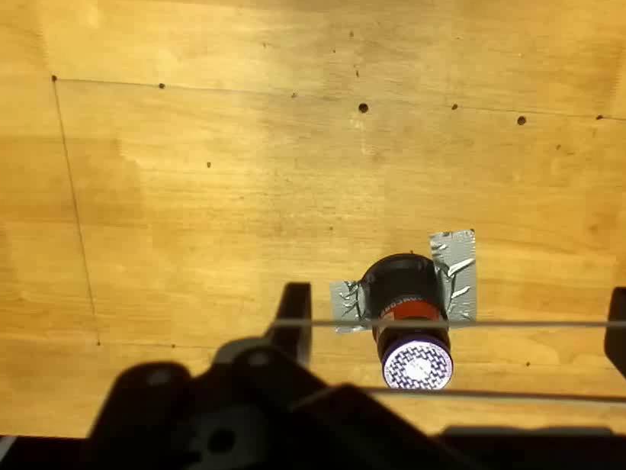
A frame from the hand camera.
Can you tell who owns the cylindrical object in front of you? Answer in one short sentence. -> No, I can't tell who owns it from the picture.
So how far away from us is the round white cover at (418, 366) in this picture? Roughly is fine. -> about 0.51 m
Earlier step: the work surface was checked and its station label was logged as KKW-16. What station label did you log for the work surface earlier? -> KKW-16
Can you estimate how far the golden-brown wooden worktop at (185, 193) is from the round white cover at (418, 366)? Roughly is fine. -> about 0.30 m
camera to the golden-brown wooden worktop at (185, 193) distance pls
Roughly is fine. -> about 0.60 m
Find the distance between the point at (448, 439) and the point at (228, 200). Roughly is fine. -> about 0.52 m
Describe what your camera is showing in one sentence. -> A dark cylindrical object with a red band and a pale patterned round end sits on a wooden surface, with silver tape beside it and dark gripper parts along the bottom.
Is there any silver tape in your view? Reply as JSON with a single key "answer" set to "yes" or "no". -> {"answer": "yes"}
